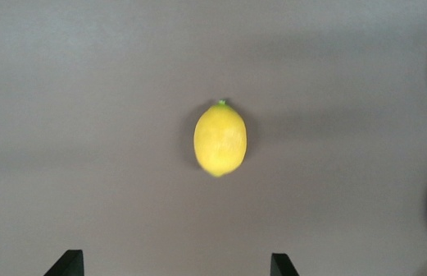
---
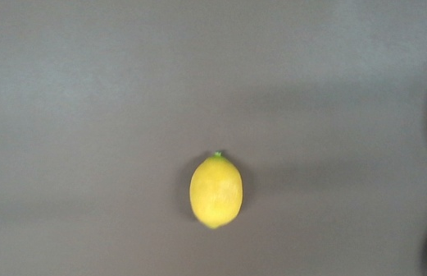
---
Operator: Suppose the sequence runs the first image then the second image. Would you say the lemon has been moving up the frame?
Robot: no
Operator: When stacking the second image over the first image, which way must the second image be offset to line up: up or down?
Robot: up
